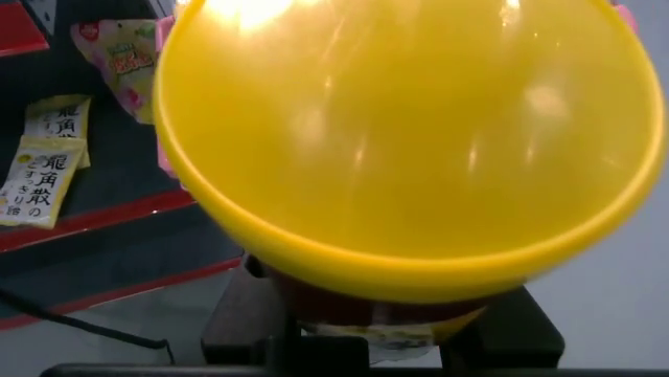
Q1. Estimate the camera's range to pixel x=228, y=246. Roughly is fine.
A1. 1.04 m

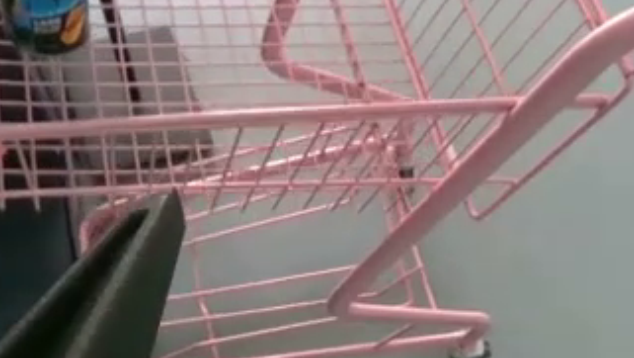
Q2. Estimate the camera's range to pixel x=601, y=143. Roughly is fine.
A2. 1.40 m

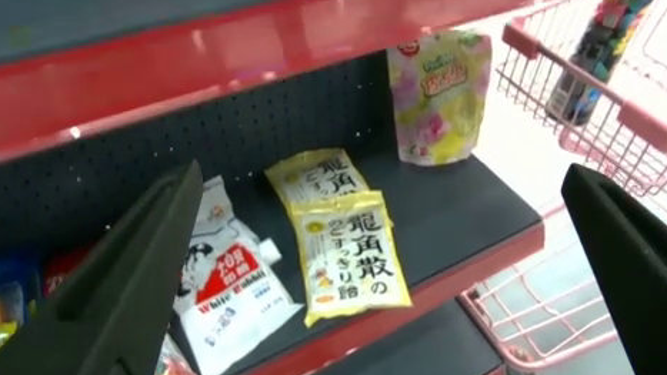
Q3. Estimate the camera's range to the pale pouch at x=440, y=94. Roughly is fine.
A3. 0.70 m

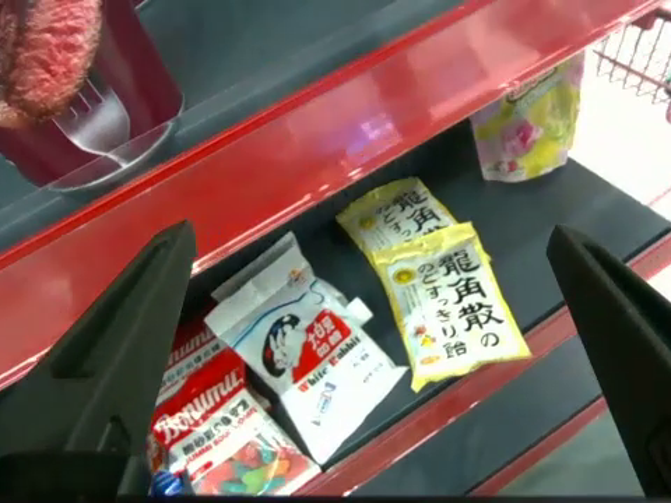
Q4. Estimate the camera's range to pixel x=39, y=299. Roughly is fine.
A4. 0.16 m

